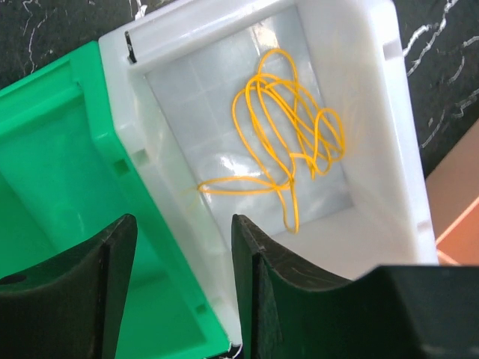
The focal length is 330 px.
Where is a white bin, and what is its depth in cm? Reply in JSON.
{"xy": [201, 40], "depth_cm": 16.5}
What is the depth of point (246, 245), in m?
0.110
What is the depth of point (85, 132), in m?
0.215
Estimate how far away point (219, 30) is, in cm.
16.0
